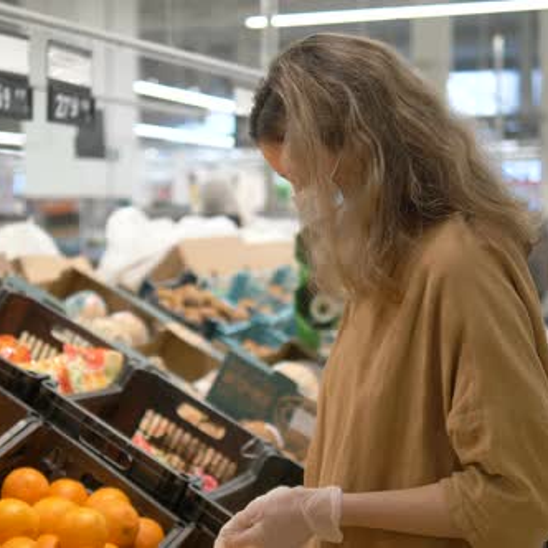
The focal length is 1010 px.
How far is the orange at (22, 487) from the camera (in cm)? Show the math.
Edges: (2, 484), (49, 484)
Actual span ≈ 10.0 cm
Span in the image = 49 - 2 = 47 px
Depth = focal length · actual span / span in the image = 1010 · 10.0 / 47 = 214.9 cm
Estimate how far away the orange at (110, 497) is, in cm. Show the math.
Edges: (86, 501), (129, 499)
Actual span ≈ 9.1 cm
Span in the image = √((129 - 86)² + (501 - 499)²) = 43 px
Depth = focal length · actual span / span in the image = 1010 · 9.1 / 43 = 213.7 cm
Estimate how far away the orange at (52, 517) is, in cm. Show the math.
Edges: (33, 506), (77, 506)
Actual span ≈ 8.7 cm
Span in the image = 77 - 33 = 44 px
Depth = focal length · actual span / span in the image = 1010 · 8.7 / 44 = 199.7 cm
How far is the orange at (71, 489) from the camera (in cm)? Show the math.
Edges: (49, 484), (89, 495)
Actual span ≈ 8.6 cm
Span in the image = √((89 - 49)² + (495 - 484)²) = 41 px
Depth = focal length · actual span / span in the image = 1010 · 8.6 / 41 = 211.9 cm
